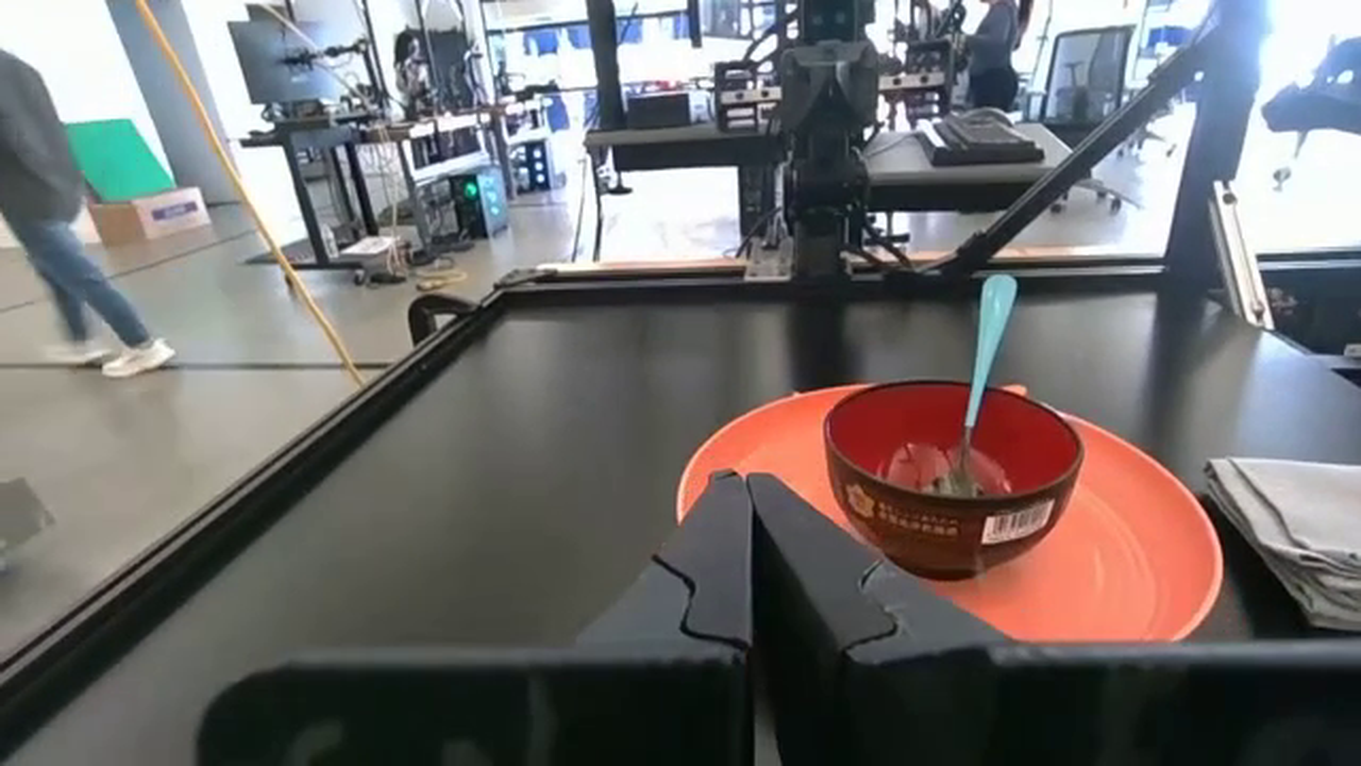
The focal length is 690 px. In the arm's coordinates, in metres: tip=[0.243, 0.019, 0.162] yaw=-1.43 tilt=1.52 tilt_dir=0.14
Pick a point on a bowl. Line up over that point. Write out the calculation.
Bowl: at (947, 535)
Spot straight below the gripper: below the image
Gap right in the image ≈ 0.094 m
Gap up in the image ≈ 0.154 m
Image right, in the arm's axes = (cos(yaw), sin(yaw)) = (cos(-1.43), sin(-1.43)) = (0.140, -0.990)
Image up, in the arm's axes = (-sin(yaw), cos(yaw)) = (0.990, 0.140)
Move = gap right × image right + gap up × image up = 0.094 × (0.140, -0.990) + 0.154 × (0.990, 0.140) = (0.166, -0.072) m
New position = tip + move = (0.243, 0.019) + (0.166, -0.072) = (0.409, -0.053) m
Distance to move = √(0.166² + (-0.072)²) = 0.181 m
Lined up to begin with (within 0.02 m)? 0.181 ≥ 0.02, so no
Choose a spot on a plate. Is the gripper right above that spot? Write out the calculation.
Plate: at (1117, 577)
Spot straight below the gripper: below the image
Gap right in the image ≈ 0.178 m
Gap up in the image ≈ 0.164 m
Image right, in the arm's axes = (cos(yaw), sin(yaw)) = (cos(-1.43), sin(-1.43)) = (0.140, -0.990)
Image up, in the arm's axes = (-sin(yaw), cos(yaw)) = (0.990, 0.140)
Move = gap right × image right + gap up × image up = 0.178 × (0.140, -0.990) + 0.164 × (0.990, 0.140) = (0.187, -0.153) m
New position = tip + move = (0.243, 0.019) + (0.187, -0.153) = (0.430, -0.134) m
Distance to move = √(0.187² + (-0.153)²) = 0.242 m
Lined up (within 0.02 m)? 0.242 ≥ 0.02, so no
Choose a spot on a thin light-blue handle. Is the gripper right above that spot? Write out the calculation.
Thin light-blue handle: at (1000, 288)
Spot straight below the gripper: below the image
Gap right in the image ≈ 0.158 m
Gap up in the image ≈ 0.272 m
Image right, in the arm's axes = (cos(yaw), sin(yaw)) = (cos(-1.43), sin(-1.43)) = (0.140, -0.990)
Image up, in the arm's axes = (-sin(yaw), cos(yaw)) = (0.990, 0.140)
Move = gap right × image right + gap up × image up = 0.158 × (0.140, -0.990) + 0.272 × (0.990, 0.140) = (0.291, -0.118) m
New position = tip + move = (0.243, 0.019) + (0.291, -0.118) = (0.534, -0.099) m
Distance to move = √(0.291² + (-0.118)²) = 0.314 m
Lined up (within 0.02 m)? 0.314 ≥ 0.02, so no
